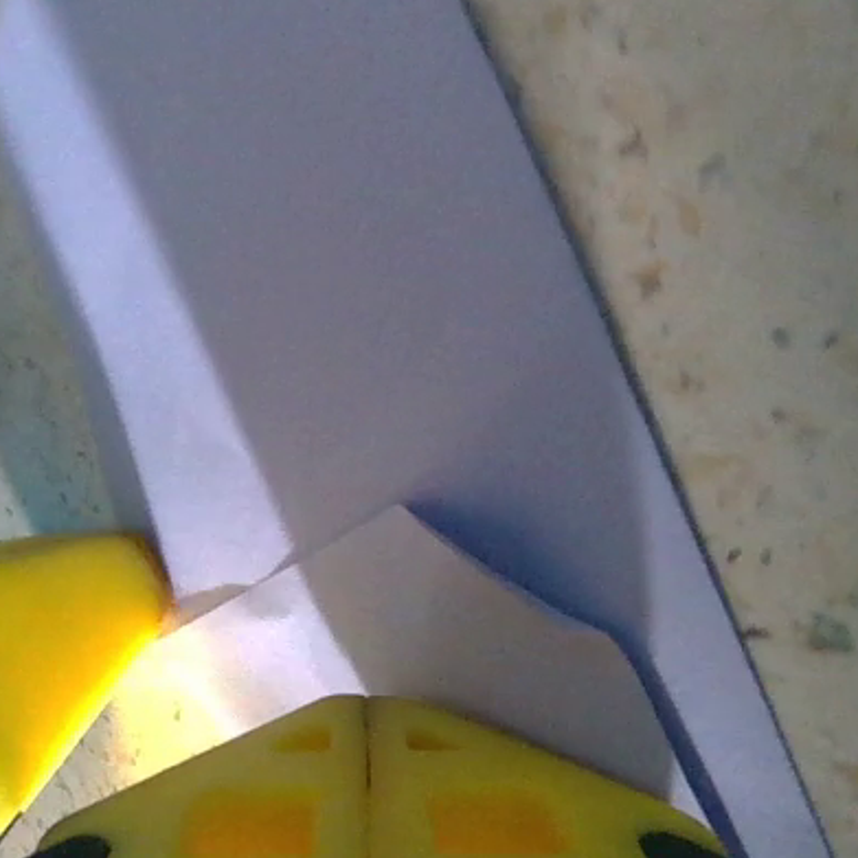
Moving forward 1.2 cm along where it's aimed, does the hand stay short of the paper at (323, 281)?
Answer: yes
